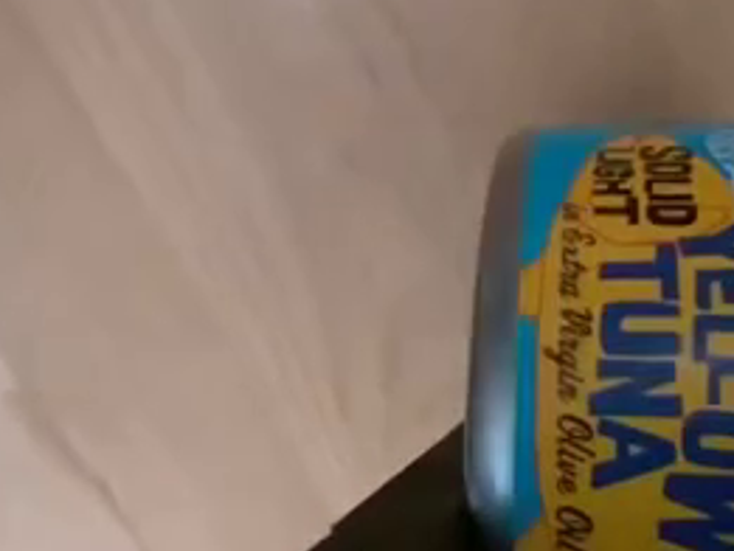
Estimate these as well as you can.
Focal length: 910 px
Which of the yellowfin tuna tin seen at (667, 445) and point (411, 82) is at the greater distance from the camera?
point (411, 82)
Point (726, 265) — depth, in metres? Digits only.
0.076
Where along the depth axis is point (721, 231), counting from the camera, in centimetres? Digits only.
7.8
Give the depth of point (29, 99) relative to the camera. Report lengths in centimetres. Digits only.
16.5
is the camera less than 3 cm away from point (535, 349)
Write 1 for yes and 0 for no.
0
